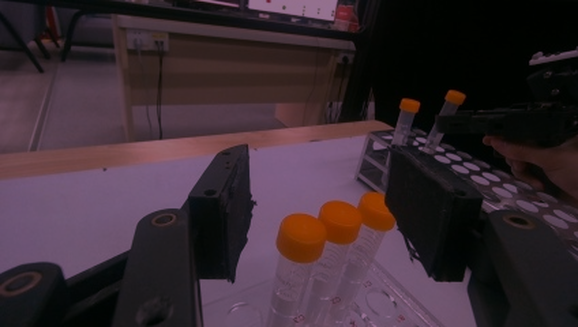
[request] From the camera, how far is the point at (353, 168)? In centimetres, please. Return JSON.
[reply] {"estimate_cm": 45.2}
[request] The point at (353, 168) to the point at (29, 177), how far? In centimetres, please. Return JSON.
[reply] {"estimate_cm": 39.9}
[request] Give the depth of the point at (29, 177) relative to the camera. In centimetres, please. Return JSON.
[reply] {"estimate_cm": 31.0}
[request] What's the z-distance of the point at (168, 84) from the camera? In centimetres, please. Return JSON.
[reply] {"estimate_cm": 144.4}
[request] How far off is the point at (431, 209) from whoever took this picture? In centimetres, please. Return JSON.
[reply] {"estimate_cm": 7.9}
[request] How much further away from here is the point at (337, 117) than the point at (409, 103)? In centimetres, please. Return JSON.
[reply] {"estimate_cm": 157.2}
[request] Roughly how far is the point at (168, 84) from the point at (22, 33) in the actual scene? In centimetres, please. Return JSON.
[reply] {"estimate_cm": 225.8}
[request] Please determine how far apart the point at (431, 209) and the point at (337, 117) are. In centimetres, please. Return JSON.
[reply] {"estimate_cm": 187.8}
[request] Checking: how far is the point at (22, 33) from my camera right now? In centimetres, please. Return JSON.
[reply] {"estimate_cm": 261.1}
